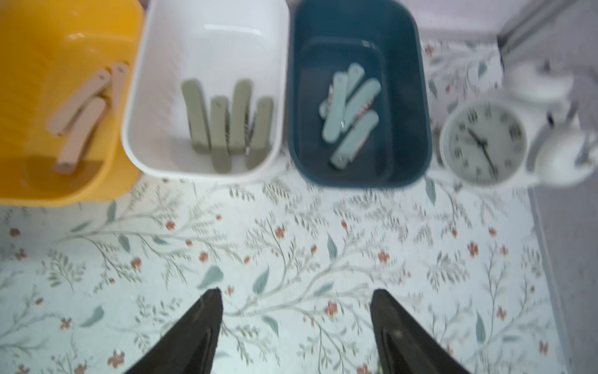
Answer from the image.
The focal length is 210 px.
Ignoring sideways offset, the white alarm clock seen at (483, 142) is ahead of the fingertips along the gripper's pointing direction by 7.2 in.
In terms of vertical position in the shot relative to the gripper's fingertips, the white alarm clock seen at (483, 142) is further up.
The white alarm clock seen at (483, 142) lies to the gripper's right.
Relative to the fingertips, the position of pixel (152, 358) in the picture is lower.
